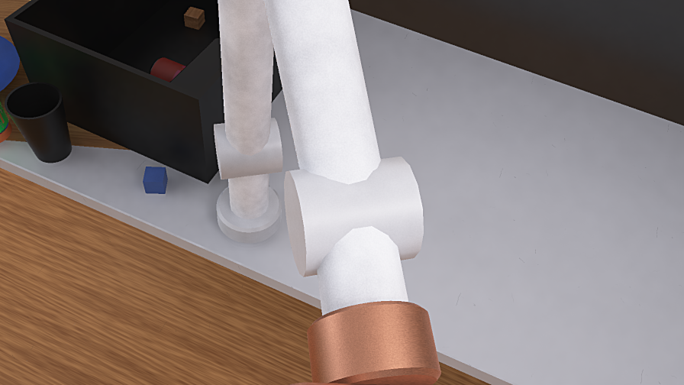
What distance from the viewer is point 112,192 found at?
2.822ft

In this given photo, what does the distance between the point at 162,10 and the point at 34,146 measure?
1.292ft

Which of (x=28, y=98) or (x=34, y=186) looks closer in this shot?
(x=28, y=98)

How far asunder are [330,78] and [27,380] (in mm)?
1368

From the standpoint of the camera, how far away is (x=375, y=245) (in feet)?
1.161

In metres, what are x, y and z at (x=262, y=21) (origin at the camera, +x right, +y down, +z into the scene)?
(-0.072, -0.156, 0.547)

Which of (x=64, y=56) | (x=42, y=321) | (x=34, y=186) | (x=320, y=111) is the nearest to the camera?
(x=320, y=111)

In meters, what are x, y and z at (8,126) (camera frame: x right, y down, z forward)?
(-0.495, -0.098, 0.896)

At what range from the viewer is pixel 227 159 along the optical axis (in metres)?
0.704

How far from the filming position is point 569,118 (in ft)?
3.473

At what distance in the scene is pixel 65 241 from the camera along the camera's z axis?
1635 millimetres

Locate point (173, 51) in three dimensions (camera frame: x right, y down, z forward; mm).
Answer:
(-293, -245, 1048)

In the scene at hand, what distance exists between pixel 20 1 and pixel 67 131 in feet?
1.287

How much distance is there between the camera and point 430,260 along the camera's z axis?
0.848 meters

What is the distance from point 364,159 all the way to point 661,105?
1025mm

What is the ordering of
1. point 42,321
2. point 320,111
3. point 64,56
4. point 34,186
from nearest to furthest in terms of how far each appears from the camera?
point 320,111 → point 64,56 → point 42,321 → point 34,186

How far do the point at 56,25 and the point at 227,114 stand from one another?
1.314 feet

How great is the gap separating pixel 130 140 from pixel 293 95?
23.37 inches

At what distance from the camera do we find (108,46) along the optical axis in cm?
101.6

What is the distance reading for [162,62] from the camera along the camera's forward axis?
0.951 m

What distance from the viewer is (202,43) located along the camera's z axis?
1.068 metres

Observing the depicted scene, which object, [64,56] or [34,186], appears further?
[34,186]
